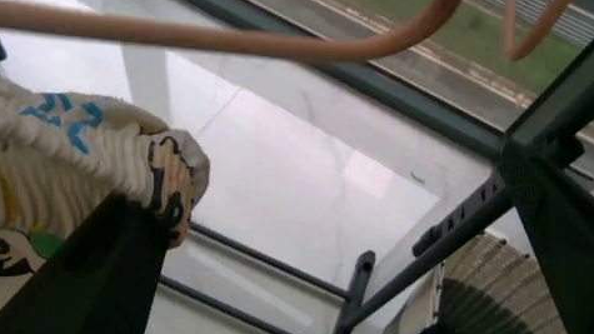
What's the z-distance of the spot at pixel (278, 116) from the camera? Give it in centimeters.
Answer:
About 119.2 centimeters
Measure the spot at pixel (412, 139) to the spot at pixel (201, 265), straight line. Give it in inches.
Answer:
About 28.9 inches
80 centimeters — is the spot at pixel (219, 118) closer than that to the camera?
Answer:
No
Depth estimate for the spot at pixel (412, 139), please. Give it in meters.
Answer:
About 1.267 meters
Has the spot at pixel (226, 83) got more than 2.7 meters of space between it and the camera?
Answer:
No
